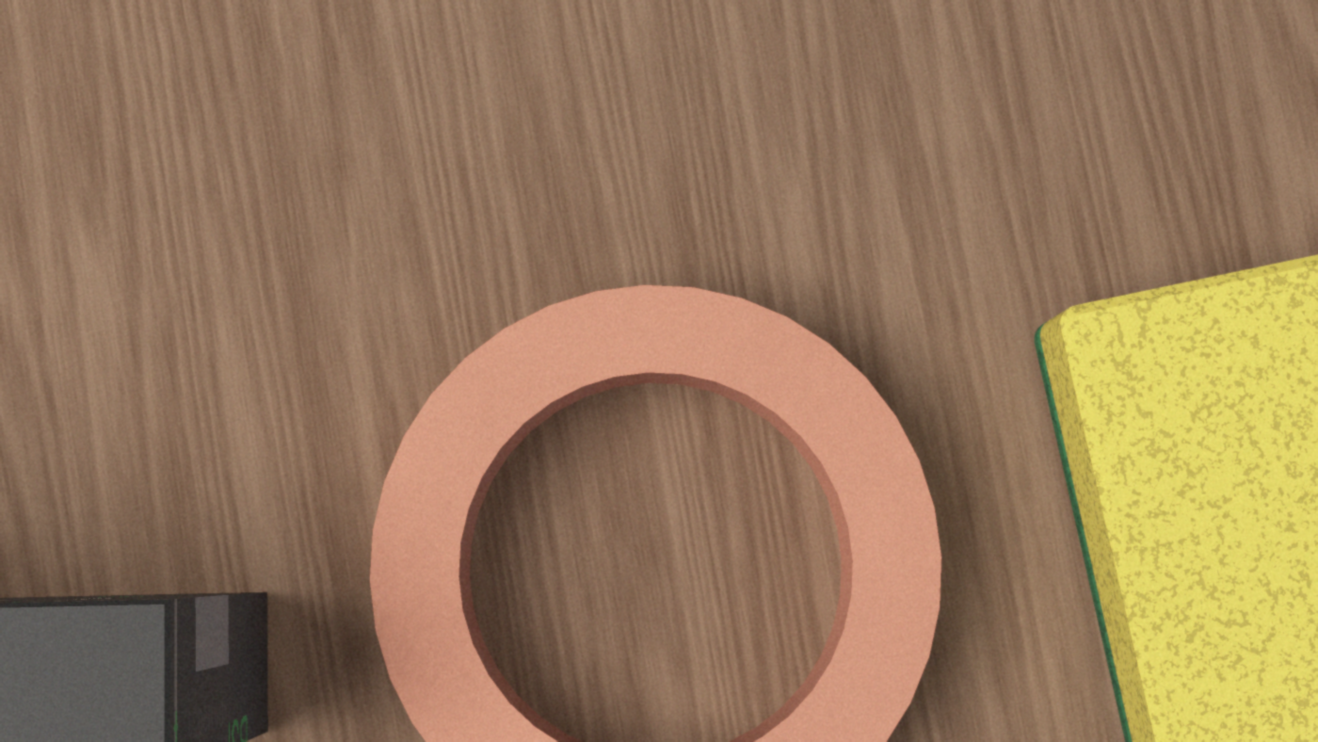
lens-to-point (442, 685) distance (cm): 39.4
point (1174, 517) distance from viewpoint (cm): 39.1
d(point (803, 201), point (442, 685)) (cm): 12.4
